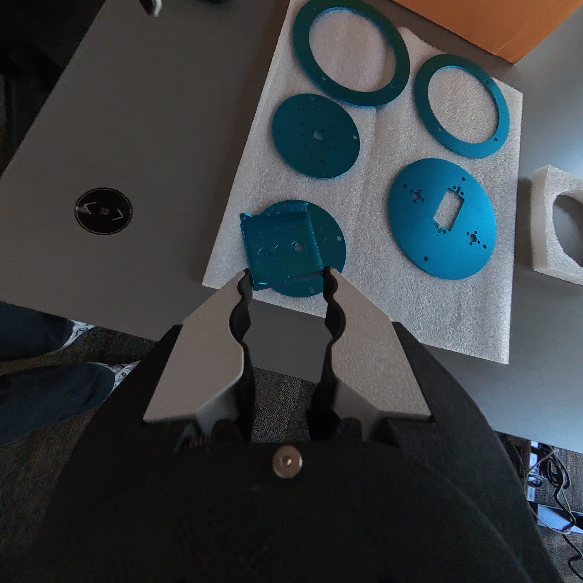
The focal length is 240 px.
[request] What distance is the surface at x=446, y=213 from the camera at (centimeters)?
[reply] That's 23.5 cm.
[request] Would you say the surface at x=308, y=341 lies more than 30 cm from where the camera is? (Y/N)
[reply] N
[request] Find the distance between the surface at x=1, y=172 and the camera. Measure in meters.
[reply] Estimated at 0.771 m.
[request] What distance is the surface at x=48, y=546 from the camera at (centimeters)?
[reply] It's 4.3 cm away.
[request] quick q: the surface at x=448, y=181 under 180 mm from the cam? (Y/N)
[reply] N
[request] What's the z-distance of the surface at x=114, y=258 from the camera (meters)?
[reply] The depth is 0.170 m.
